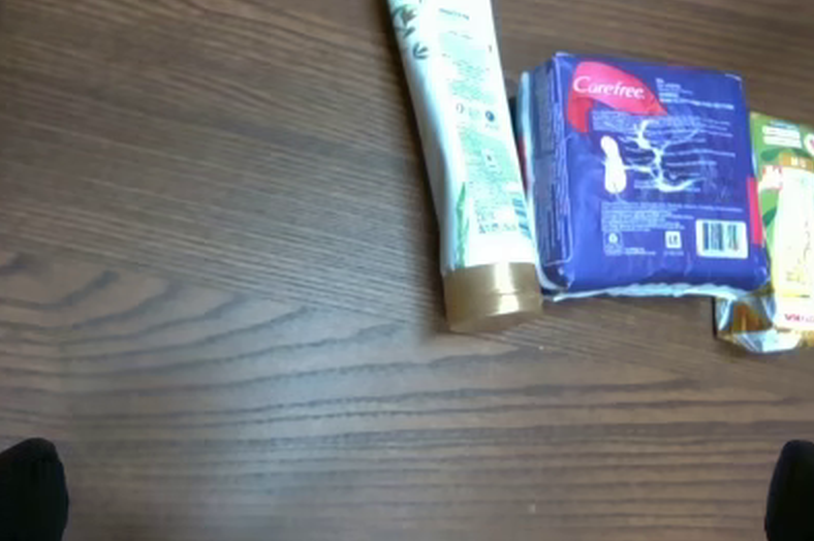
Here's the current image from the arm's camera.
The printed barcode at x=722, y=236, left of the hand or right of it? To bring the tool in line with the printed barcode at x=722, y=236, nudge it right.
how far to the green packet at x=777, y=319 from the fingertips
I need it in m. The Euclidean distance from the gripper fingertips to the green packet is 0.344 meters.
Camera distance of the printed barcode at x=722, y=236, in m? From the viewpoint of this photo, the printed barcode at x=722, y=236 is 0.350 meters away.
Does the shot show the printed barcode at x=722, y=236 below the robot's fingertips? No.
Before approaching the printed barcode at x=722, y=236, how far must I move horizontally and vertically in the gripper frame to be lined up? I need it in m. The alignment correction needed for the printed barcode at x=722, y=236 in the gripper's frame is 0.165 meters to the right and 0.080 meters down.
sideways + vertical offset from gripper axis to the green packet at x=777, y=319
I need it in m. The sideways and vertical offset from the gripper's axis to the green packet at x=777, y=319 is 0.206 meters to the right and 0.130 meters down.
